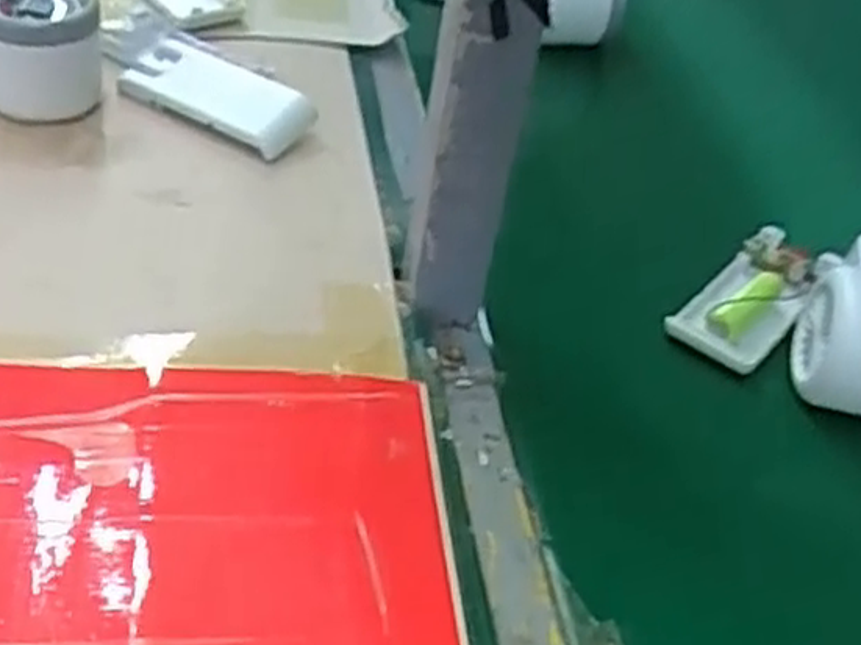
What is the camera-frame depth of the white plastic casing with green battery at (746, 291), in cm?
49.0
